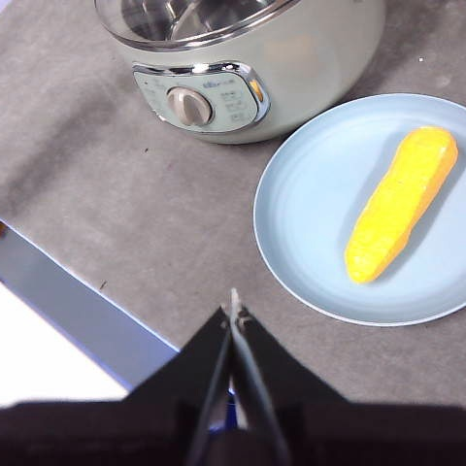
**how big is the corn at 402,203 lengthwise
Tell me briefly.**
Somewhere around 5.2 inches.

**Please identify which of the plate at 303,215 and the corn at 402,203 is nearest the camera. Tell me briefly.**
That's the corn.

**Do you know how wide the corn at 402,203 is? Tell me briefly.**
About 1.5 inches.

**Tell me the distance between the camera and the steamer at 303,58. Tell me briefly.**
The depth is 13.3 inches.

